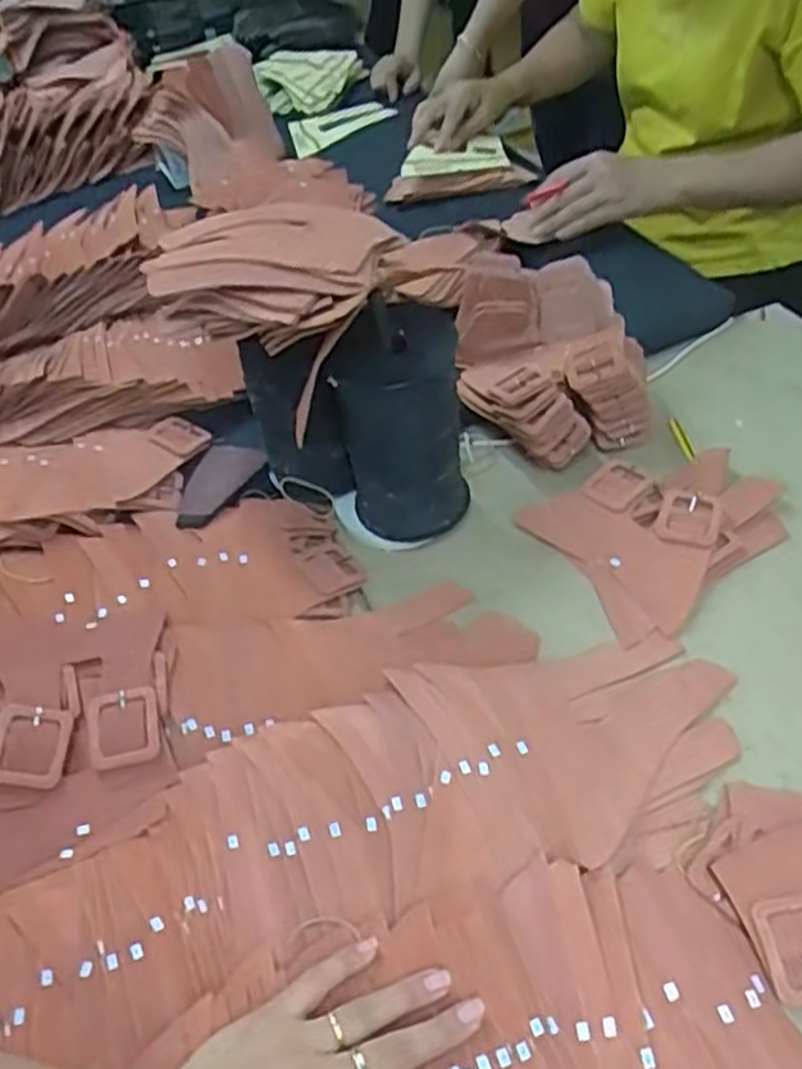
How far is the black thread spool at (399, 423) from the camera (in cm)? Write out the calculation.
Endpoints: (381, 298), (397, 548)
Physical size ≈ 19.8 cm
Size in the image = √((397 − 381)² + (548 − 298)²) = 251 px
Focal length ≈ 840 px
Distance = focal length × physical size ÷ size in the image = 840 × 19.8 ÷ 251 = 66.3 cm
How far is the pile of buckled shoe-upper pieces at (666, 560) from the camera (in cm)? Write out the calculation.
Endpoints: (613, 631), (779, 484)
Physical size ≈ 17.8 cm
Size in the image = √((779 − 613)² + (631 − 484)²) = 222 px
Distance = focal length × physical size ÷ size in the image = 840 × 17.8 ÷ 222 = 67.4 cm
